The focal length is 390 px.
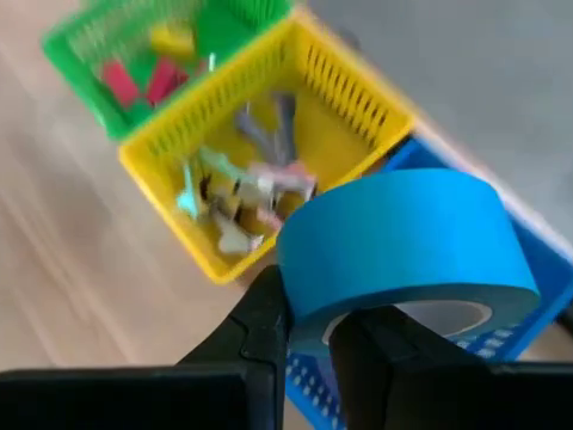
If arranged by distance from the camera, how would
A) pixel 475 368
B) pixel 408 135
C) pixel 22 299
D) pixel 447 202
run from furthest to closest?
1. pixel 22 299
2. pixel 408 135
3. pixel 447 202
4. pixel 475 368

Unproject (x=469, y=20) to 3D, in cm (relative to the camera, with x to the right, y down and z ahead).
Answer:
(51.6, -54.7, 109.4)

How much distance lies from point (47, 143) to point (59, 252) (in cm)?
9.6

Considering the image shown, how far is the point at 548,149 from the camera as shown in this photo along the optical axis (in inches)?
38.20

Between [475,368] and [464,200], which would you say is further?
[464,200]

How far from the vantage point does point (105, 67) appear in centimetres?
29.7

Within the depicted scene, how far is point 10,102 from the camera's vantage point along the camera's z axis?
0.327 metres

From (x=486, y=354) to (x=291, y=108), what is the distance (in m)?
0.190

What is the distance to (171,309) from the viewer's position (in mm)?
264

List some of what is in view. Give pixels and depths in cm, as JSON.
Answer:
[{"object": "blue tape roll", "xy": [402, 244], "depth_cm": 7.1}]

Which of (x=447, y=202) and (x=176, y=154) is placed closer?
(x=447, y=202)

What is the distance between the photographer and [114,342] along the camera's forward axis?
260 millimetres

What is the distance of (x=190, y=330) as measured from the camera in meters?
0.259

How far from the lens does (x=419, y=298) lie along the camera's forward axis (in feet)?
0.239

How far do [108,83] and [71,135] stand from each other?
0.189 ft

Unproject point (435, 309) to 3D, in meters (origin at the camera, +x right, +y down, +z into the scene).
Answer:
(0.032, 0.021, 0.084)

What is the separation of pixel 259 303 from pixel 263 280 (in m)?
0.015

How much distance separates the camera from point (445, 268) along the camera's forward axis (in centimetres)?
7.0
